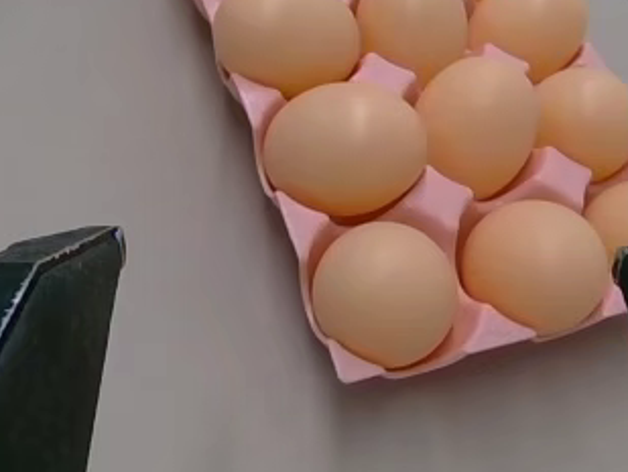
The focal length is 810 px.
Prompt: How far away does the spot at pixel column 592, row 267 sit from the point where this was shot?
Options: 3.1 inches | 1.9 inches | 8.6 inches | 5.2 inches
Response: 8.6 inches

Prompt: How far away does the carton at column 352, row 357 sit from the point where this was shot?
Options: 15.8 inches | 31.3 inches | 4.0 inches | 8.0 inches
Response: 8.0 inches

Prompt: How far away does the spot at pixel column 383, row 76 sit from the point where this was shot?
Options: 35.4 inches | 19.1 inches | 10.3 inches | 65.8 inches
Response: 10.3 inches

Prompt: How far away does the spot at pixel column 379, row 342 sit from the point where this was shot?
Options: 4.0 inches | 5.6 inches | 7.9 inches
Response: 7.9 inches

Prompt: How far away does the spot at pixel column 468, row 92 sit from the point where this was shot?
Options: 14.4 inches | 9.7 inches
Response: 9.7 inches

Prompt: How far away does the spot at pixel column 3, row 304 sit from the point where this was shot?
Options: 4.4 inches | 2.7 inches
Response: 2.7 inches

